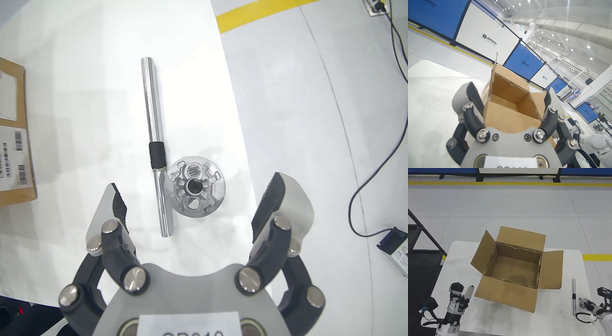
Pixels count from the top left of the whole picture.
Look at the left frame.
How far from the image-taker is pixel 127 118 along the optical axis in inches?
8.32

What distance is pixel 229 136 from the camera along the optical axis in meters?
0.186

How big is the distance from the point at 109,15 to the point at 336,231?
1023 millimetres

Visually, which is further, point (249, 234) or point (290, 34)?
point (290, 34)

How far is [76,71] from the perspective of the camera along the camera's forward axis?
0.732 feet

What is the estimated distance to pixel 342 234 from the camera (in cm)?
64.8

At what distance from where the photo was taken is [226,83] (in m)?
0.184

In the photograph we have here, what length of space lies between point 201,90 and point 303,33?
89.1 cm

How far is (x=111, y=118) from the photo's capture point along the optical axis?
0.216 m

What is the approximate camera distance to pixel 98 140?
0.732ft

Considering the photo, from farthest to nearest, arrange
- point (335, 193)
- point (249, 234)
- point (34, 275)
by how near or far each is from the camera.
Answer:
point (335, 193) > point (34, 275) > point (249, 234)

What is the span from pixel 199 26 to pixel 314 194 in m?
0.788

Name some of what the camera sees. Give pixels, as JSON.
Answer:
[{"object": "white label", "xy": [189, 325]}]

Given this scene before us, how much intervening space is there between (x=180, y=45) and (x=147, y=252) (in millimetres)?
286

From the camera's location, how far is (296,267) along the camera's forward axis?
0.227ft

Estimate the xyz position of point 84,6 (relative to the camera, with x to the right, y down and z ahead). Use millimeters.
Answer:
(-179, -253, 214)

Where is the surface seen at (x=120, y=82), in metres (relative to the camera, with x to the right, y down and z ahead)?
(-0.109, -0.116, 0.210)

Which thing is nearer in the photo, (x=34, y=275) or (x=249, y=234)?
(x=249, y=234)
